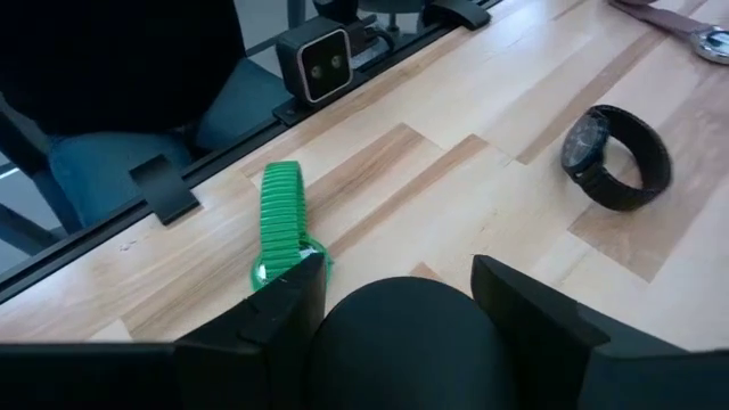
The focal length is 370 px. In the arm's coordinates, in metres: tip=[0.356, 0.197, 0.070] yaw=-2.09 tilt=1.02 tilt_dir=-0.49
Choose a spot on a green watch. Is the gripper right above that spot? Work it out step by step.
Green watch: at (289, 245)
Spot straight below the gripper: (393, 355)
Offset right in the picture ≈ -0.049 m
Offset up in the picture ≈ 0.043 m
Picture right, in the arm's axes = (cos(yaw), sin(yaw)) = (cos(-2.09), sin(-2.09)) = (-0.496, -0.868)
Picture up, in the arm's axes = (-sin(yaw), cos(yaw)) = (0.868, -0.496)
Move = offset right × picture right + offset up × picture up = -0.049 × (-0.496, -0.868) + 0.043 × (0.868, -0.496) = (0.062, 0.021) m
New position = tip + move = (0.356, 0.197) + (0.062, 0.021) = (0.418, 0.218) m
Length of the move = √(0.062² + 0.021²) = 0.065 m
Lined up (within 0.02 m)? 0.065 ≥ 0.02, so no
